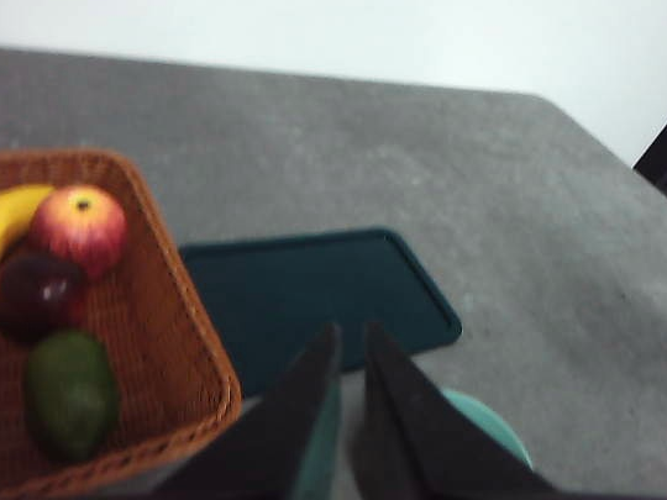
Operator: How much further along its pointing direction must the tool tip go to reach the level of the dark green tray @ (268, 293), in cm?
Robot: 36.0 centimeters
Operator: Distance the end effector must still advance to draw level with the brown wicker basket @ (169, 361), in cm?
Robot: 23.6 centimeters
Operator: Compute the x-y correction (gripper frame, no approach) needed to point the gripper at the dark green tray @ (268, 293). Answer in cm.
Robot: left 8.1 centimeters and down 19.2 centimeters
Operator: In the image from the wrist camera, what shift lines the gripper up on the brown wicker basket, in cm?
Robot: left 13.4 centimeters and down 17.8 centimeters
